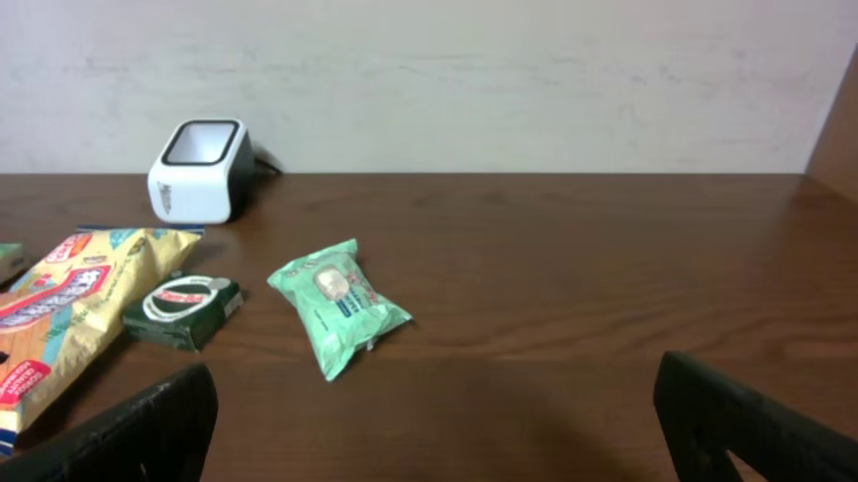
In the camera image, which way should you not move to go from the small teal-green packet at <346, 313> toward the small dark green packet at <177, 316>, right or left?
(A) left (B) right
(B)
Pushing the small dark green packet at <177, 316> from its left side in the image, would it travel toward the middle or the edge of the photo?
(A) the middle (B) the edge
(A)
